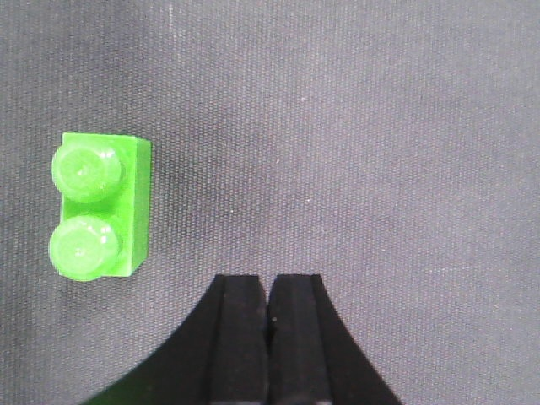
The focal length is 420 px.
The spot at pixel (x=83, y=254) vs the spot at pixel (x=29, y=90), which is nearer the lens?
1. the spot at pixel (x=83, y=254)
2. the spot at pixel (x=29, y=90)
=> 1.
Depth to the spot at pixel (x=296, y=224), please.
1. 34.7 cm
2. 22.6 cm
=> 2.
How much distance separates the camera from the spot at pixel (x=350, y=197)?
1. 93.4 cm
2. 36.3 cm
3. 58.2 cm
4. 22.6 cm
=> 4.
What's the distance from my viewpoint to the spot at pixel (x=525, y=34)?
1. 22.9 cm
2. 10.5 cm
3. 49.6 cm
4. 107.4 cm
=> 1.
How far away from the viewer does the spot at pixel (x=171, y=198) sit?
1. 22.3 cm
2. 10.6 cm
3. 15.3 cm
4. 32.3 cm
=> 1.
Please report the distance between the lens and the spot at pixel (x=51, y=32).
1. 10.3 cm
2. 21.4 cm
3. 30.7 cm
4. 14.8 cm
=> 2.
